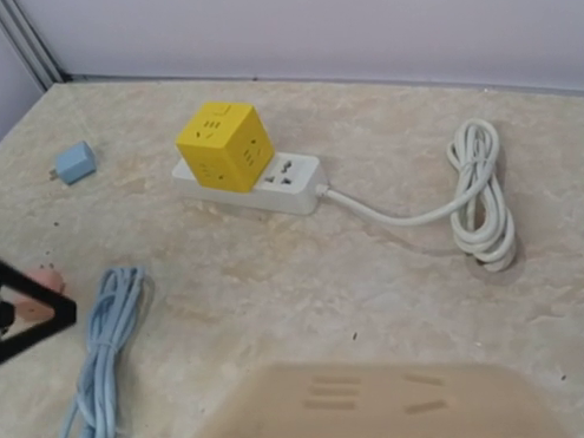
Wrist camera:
If the plug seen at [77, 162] shifted slightly right in the frame, would the horizontal distance between the plug and the yellow cube socket shrink? -> Yes.
If this photo were printed and then turned round through a half circle, which side would the plug be on, right or left? -> Right.
